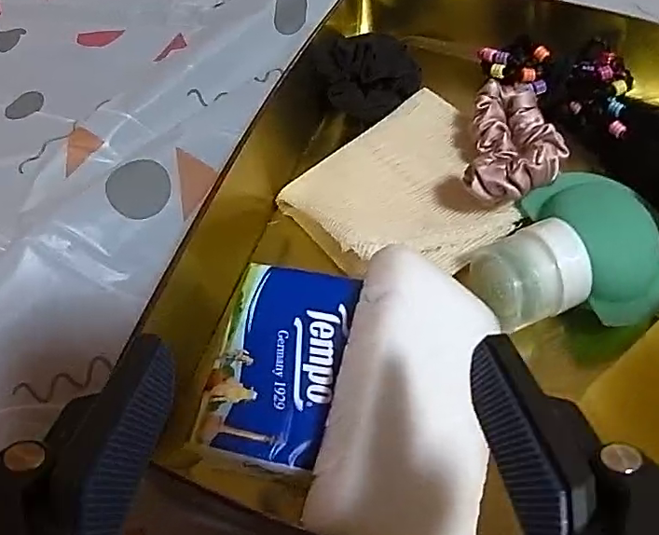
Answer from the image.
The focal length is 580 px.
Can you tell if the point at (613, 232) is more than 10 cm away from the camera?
Yes
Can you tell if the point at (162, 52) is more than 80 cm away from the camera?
No
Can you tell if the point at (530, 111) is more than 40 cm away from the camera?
No
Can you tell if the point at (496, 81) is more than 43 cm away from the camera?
No
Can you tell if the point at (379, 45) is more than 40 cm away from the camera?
No
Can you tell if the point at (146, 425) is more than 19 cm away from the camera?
No
